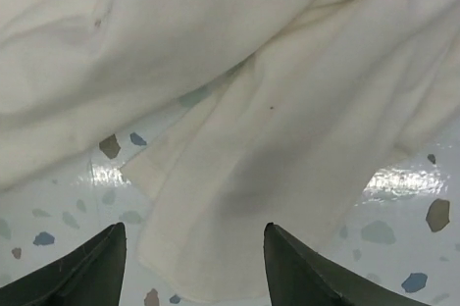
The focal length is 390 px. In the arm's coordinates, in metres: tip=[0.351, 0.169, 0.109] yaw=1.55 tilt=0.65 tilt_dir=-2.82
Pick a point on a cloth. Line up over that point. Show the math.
Cloth: at (18, 53)
Spot straight below the gripper: (231, 178)
Gap right in the picture ~ -0.102 m
Gap up in the picture ~ 0.070 m
Picture right, in the arm's axes = (cos(yaw), sin(yaw)) = (cos(1.55), sin(1.55)) = (0.021, 1.000)
Picture up, in the arm's axes = (-sin(yaw), cos(yaw)) = (-1.000, 0.021)
Move = gap right * picture right + gap up * picture up = -0.102 * (0.021, 1.000) + 0.070 * (-1.000, 0.021) = (-0.072, -0.101) m
Goal = tip + move = (0.351, 0.169) + (-0.072, -0.101) = (0.279, 0.068) m
Distance to move = sqrt((-0.072)**2 + (-0.101)**2) = 0.124 m
Lined up before the move (within 0.02 m)? 0.124 >= 0.02, so no
